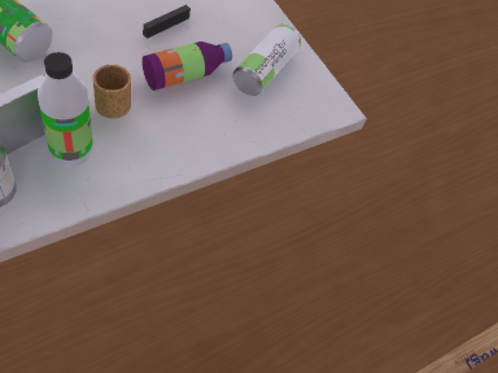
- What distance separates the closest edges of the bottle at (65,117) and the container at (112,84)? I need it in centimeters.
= 4.2
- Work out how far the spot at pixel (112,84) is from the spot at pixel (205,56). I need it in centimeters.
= 14.5
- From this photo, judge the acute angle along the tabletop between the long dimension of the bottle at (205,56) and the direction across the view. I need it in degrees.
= 29
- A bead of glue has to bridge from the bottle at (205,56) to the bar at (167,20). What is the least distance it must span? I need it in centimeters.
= 6.7
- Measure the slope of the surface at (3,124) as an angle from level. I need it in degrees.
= 90
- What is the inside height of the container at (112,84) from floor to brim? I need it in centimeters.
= 5.2
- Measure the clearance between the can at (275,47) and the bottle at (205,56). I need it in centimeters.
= 1.8
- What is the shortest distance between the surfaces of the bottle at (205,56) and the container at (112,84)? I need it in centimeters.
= 3.7
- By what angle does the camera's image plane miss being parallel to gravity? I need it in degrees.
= 57
